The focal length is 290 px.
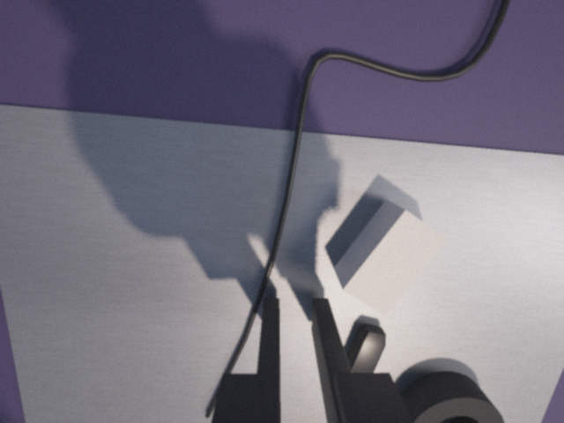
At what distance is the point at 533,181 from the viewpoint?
0.489 feet

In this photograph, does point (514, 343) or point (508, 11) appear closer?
point (508, 11)

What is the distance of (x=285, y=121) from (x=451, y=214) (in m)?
0.10

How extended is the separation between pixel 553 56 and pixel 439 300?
0.13m

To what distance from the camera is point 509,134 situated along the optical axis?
145 mm

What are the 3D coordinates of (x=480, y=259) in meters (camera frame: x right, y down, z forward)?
(0.110, 0.027, 0.160)

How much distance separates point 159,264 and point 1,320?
0.10 m

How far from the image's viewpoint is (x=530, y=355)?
178mm

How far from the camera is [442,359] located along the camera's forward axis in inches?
6.97

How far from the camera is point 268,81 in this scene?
5.34 inches

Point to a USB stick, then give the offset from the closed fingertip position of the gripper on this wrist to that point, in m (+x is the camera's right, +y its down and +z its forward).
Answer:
(367, 348), offset (0.040, 0.019, 0.001)

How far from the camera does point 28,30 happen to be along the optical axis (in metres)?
0.13

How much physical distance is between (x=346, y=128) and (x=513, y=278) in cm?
12.9

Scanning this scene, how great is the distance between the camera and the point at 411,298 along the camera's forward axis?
0.17 metres

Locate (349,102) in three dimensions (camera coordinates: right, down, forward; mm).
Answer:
(33, -52, 139)

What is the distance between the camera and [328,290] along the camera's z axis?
0.16 metres

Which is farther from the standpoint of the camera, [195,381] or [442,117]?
[195,381]
